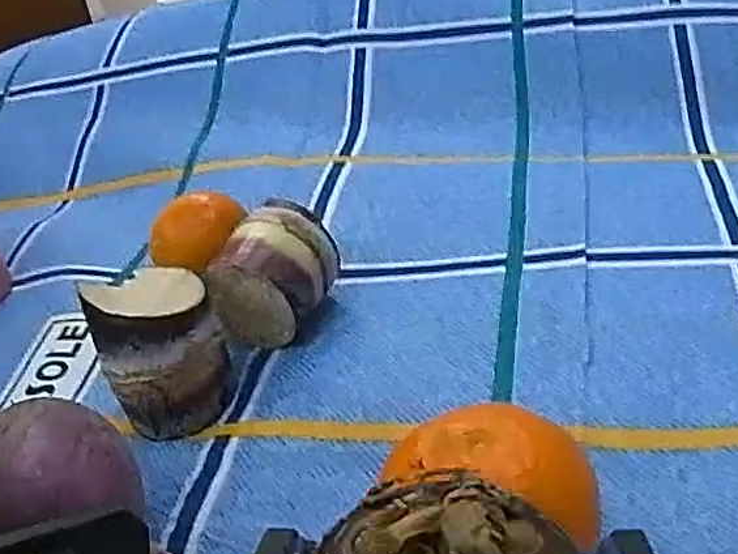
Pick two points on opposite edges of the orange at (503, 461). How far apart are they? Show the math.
True span ≈ 4.0 cm
Opposite edges: (412, 430), (598, 495)
Apparent span = sqrt((598 - 412)^2 + (495 - 430)^2) = 197 px
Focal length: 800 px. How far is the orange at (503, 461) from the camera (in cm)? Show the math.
Distance = focal length * true span / apparent span = 800 * 4.0 / 197 = 16.2 cm
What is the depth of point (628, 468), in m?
0.19
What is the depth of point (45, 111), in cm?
40.7
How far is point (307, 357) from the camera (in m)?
0.24
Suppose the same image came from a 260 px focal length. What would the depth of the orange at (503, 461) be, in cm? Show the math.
Distance = focal length * true span / apparent span = 260 * 4.0 / 197 = 5.3 cm
